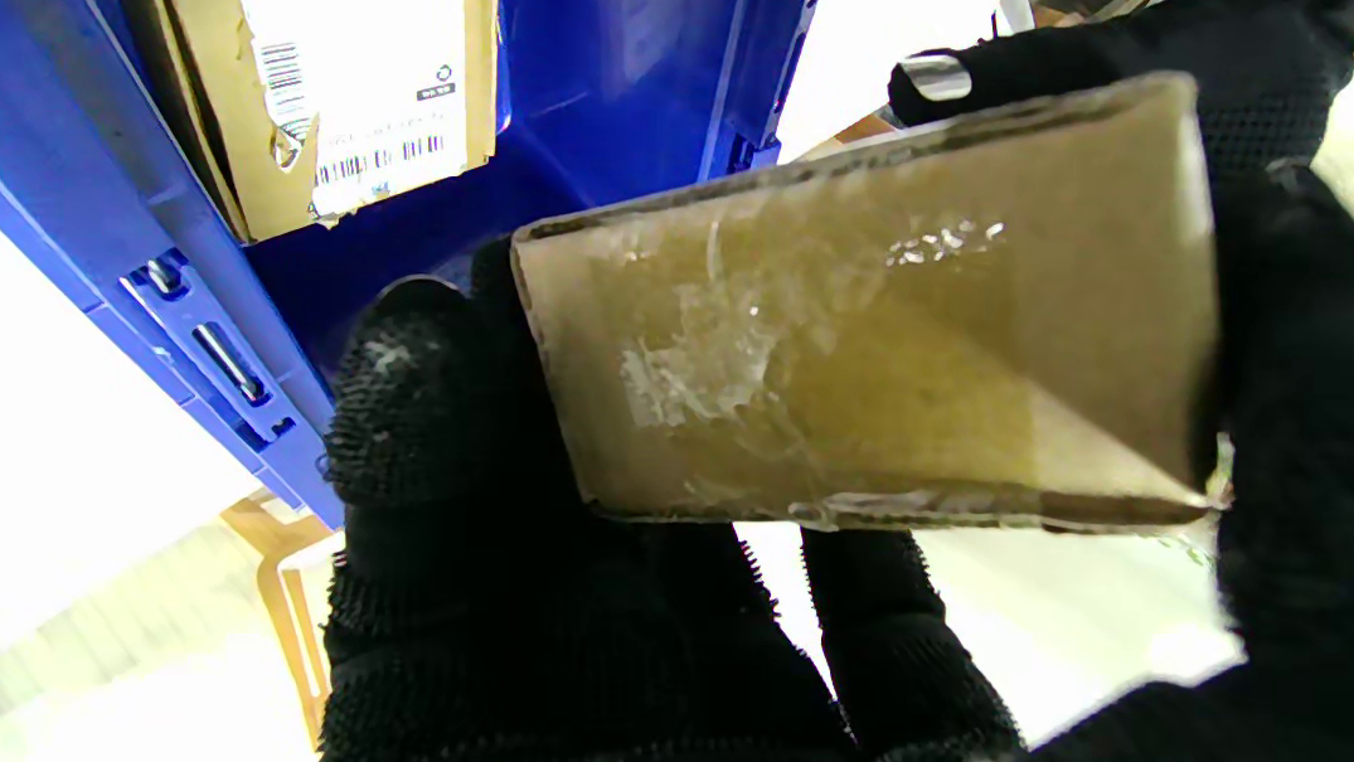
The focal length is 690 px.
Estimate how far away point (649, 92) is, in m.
0.29
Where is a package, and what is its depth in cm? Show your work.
Pixel: (876, 335)
Endpoints: (563, 431), (1215, 288)
Apparent size = sqrt((1215 - 563)**2 + (431 - 288)**2) = 667 px
Actual size ~ 8.0 cm
Distance = focal length * actual size / apparent size = 690 * 8.0 / 667 = 8.3 cm
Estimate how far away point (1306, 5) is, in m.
0.18
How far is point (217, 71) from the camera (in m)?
0.21
